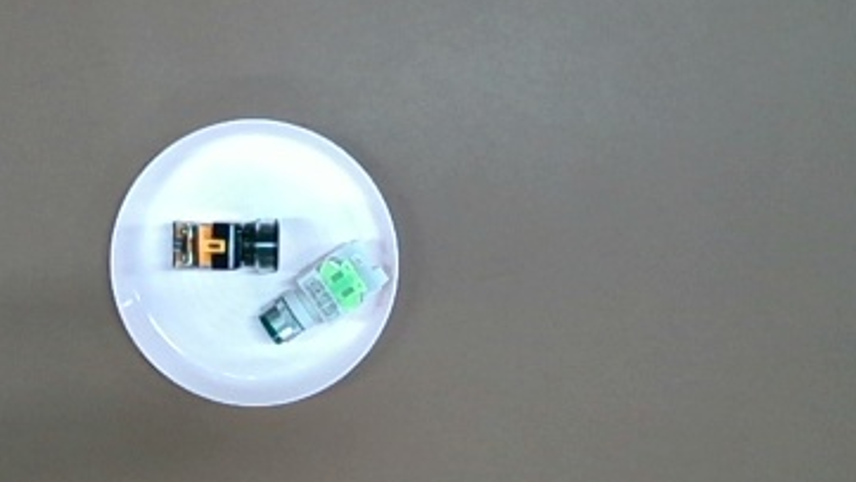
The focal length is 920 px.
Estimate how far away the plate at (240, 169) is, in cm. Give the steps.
Real size ~ 18.3 cm
Edge pixels: (110, 262), (397, 262)
Size in the image = 397 - 110 = 287 px
Depth = focal length * real size / size in the image = 920 * 18.3 / 287 = 58.7 cm
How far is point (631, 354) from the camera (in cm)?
60.9
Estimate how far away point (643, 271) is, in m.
0.603
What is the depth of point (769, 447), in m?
0.615
